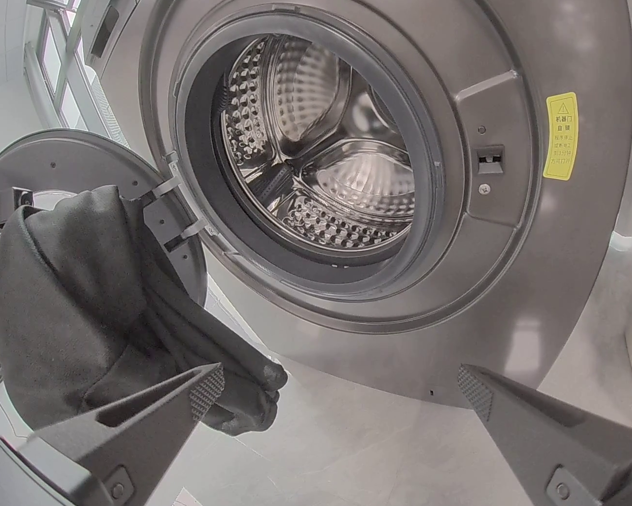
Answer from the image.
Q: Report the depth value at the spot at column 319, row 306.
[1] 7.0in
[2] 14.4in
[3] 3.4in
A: [2]
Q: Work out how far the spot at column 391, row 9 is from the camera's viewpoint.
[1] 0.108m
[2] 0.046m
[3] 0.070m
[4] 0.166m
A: [1]
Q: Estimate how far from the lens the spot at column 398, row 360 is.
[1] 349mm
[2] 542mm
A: [1]
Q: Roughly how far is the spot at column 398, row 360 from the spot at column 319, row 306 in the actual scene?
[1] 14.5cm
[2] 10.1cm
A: [1]
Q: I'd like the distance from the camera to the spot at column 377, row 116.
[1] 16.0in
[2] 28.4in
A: [1]
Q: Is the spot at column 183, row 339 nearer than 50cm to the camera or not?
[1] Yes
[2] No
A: [1]
